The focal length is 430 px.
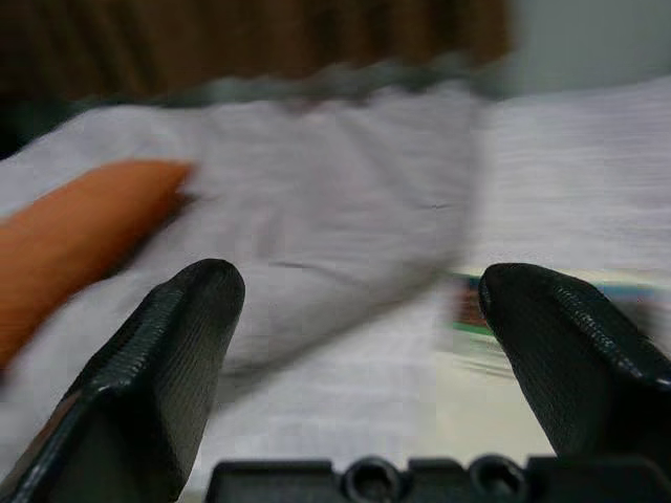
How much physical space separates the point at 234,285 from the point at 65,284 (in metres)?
0.507

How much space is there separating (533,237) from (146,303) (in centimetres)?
55.1

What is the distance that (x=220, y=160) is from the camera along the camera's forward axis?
0.916 metres

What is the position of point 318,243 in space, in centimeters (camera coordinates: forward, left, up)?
(59.0, 2.4, 0.7)

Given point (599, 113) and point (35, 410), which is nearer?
point (35, 410)

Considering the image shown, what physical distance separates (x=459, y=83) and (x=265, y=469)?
104.1 cm

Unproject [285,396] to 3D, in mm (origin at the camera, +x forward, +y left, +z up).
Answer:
(417, 49, -145)

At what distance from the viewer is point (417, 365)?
41.7 centimetres

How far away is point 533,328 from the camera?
3.19 inches

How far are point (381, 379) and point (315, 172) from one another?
480 millimetres

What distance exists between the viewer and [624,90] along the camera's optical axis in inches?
33.74

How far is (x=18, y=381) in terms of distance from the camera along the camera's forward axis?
41.1 centimetres

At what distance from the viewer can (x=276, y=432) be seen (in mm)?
392

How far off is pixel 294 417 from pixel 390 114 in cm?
70.1

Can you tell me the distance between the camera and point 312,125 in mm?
965

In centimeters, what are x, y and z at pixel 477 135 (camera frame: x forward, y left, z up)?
(79.7, -26.7, 21.3)

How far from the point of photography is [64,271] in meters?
0.515

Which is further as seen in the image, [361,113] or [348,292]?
[361,113]

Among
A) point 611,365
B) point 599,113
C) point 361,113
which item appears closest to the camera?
point 611,365

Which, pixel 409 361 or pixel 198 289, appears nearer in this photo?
pixel 198 289

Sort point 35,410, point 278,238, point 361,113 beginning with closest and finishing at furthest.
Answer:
point 35,410, point 278,238, point 361,113

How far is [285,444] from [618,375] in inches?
14.45

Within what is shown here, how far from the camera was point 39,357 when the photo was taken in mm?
431
